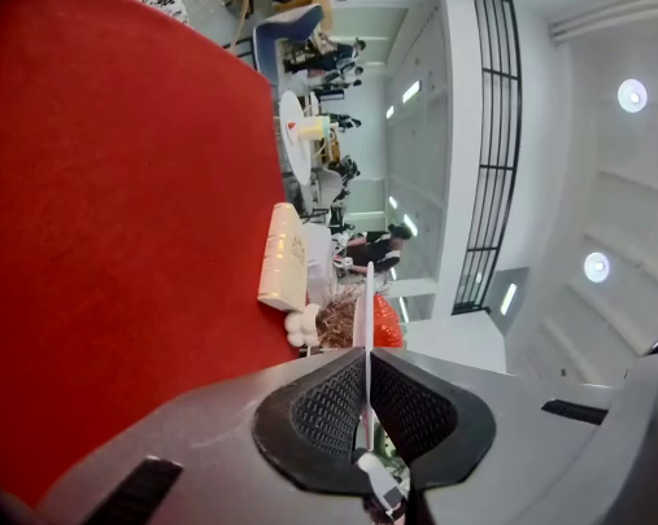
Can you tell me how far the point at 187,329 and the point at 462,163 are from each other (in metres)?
3.25

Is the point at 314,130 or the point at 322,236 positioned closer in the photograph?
the point at 314,130

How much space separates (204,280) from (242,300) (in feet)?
0.30

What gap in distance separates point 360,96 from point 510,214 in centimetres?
468.2

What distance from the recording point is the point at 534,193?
2.24 meters

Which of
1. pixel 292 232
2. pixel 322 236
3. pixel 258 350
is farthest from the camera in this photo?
pixel 322 236

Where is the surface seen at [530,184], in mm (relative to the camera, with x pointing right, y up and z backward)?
(3443, 1351, -2185)

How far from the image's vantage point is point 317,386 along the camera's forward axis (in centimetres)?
7.3

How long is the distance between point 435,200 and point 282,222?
341.2 centimetres

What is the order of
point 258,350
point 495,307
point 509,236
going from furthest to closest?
1. point 495,307
2. point 509,236
3. point 258,350

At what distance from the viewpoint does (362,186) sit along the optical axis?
16.954 feet

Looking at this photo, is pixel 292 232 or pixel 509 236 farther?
pixel 509 236

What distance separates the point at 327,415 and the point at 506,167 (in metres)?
3.87

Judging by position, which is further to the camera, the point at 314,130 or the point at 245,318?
the point at 314,130

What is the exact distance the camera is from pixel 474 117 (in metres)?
1.84

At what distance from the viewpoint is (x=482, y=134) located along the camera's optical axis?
2.03 m

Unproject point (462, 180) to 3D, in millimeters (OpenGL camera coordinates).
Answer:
(1948, 1219, -2343)

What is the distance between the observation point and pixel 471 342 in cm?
288.4

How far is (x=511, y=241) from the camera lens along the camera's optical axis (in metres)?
2.81

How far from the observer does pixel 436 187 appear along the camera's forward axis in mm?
2954

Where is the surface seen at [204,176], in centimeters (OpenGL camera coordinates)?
(-17.1, 11.1, -23.6)

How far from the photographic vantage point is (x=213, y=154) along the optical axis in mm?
247

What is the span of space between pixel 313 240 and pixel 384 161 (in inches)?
183.35
